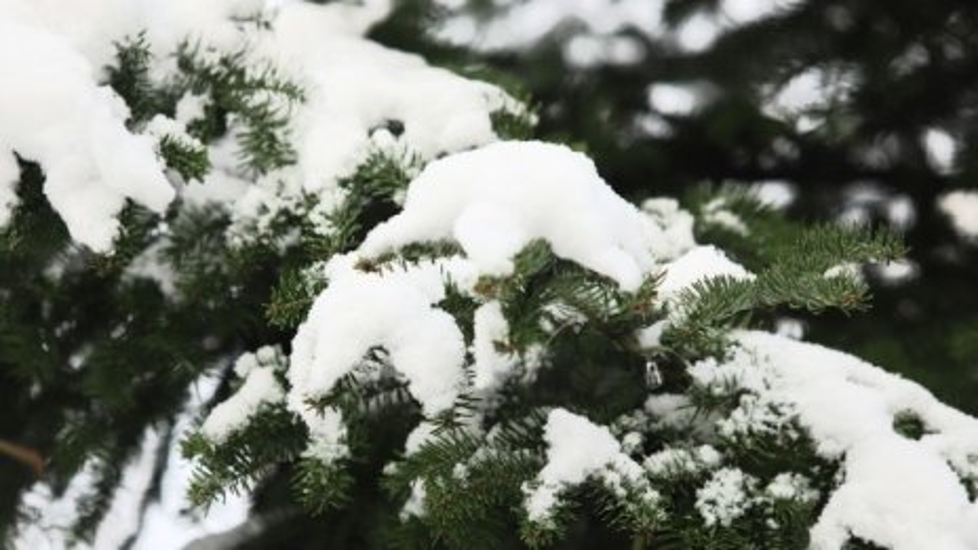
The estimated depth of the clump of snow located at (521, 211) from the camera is 95.8 centimetres.
